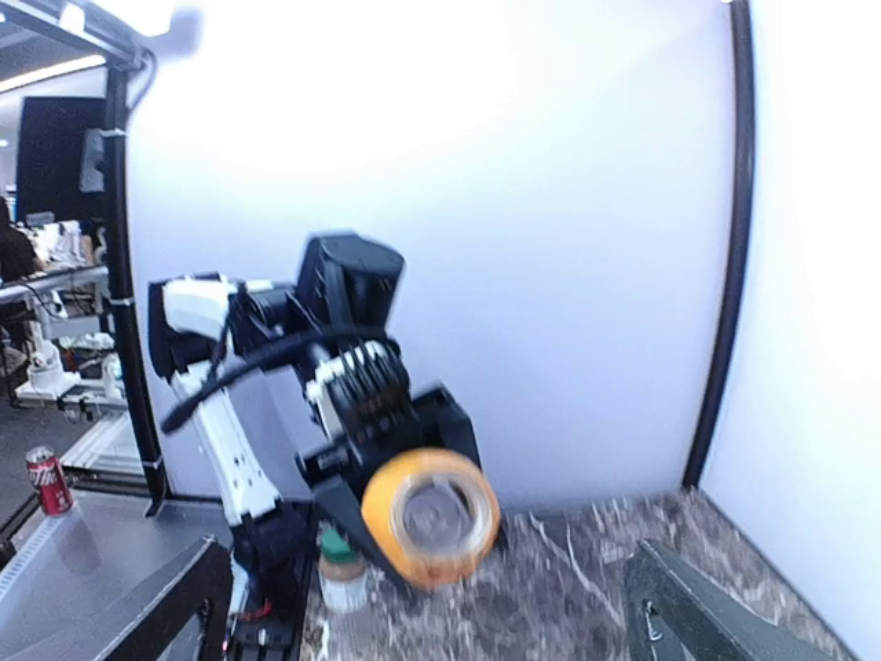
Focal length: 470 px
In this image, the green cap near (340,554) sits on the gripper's left.
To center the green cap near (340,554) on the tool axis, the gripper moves 8.8 centimetres to the left and 30.0 centimetres down.
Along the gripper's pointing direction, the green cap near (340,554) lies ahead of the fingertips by 23.2 centimetres.
